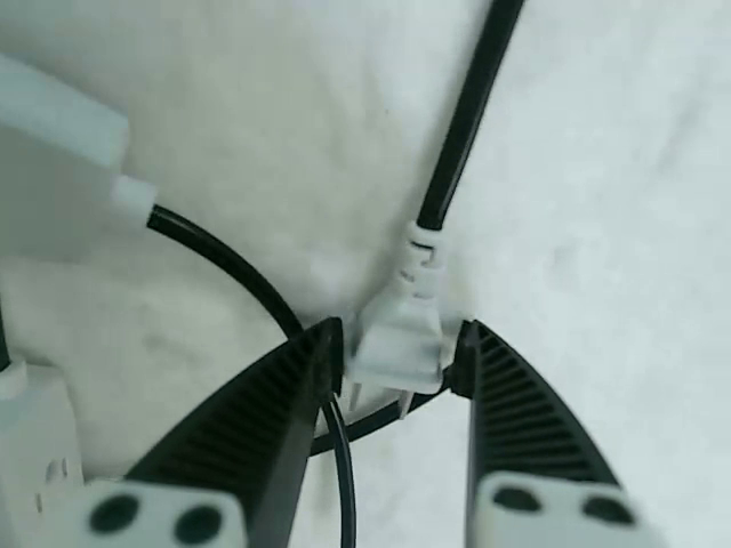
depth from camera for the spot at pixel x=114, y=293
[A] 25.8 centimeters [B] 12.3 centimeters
[B] 12.3 centimeters
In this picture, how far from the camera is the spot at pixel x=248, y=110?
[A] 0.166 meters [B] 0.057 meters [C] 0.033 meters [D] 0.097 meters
[D] 0.097 meters
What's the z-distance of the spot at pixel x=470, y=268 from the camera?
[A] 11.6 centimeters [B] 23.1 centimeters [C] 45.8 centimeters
[A] 11.6 centimeters
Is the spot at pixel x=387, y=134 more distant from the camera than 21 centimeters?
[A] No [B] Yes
[A] No
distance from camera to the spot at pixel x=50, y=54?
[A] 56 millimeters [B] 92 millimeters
[B] 92 millimeters
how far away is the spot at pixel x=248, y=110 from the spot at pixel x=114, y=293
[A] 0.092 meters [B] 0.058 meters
[B] 0.058 meters
